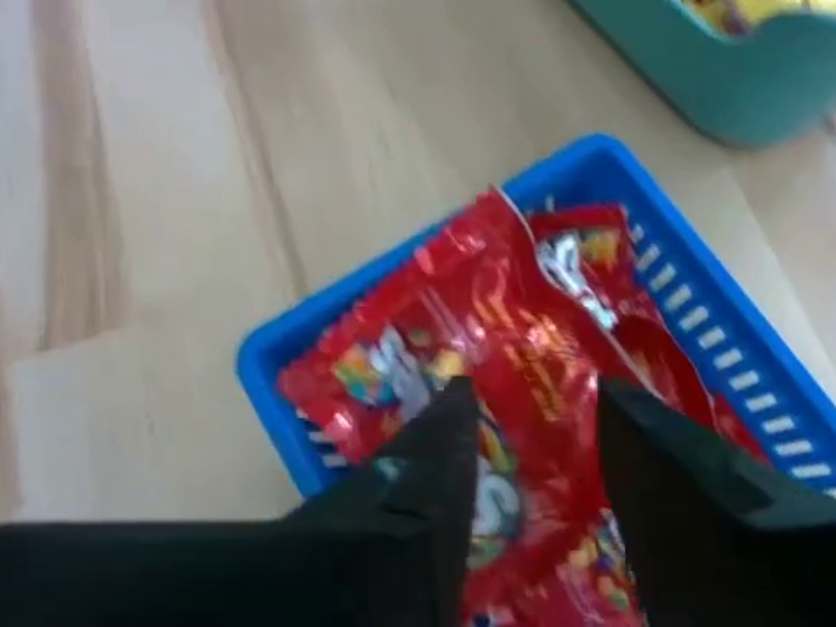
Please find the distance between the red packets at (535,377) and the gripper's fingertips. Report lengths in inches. Estimated at 0.6 inches.
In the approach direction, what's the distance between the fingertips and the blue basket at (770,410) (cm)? 3.2 centimeters ahead.
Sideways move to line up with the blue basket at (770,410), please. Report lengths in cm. I'd say 6.0 centimeters right.
